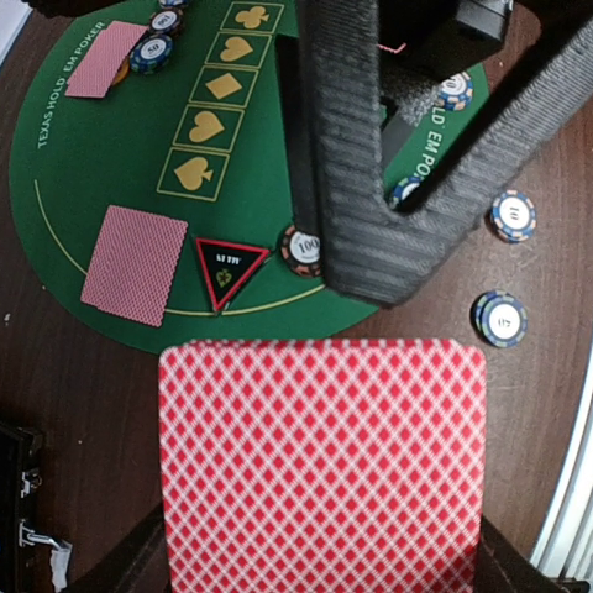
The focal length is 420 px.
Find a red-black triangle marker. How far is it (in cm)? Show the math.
Pixel: (230, 264)
Endpoints: (225, 305), (233, 244)
Size in pixels = √((233 - 225)² + (305 - 244)²) = 62 px
True size ≈ 4.7 cm
Depth = focal length · true size / size in pixels = 420 · 4.7 / 62 = 31.8 cm
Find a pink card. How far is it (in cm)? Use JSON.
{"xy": [140, 243], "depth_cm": 32.4}
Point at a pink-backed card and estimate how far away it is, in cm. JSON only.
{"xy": [323, 462], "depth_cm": 7.3}
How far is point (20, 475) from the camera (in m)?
0.284
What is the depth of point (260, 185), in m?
0.323
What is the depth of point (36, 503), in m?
0.311
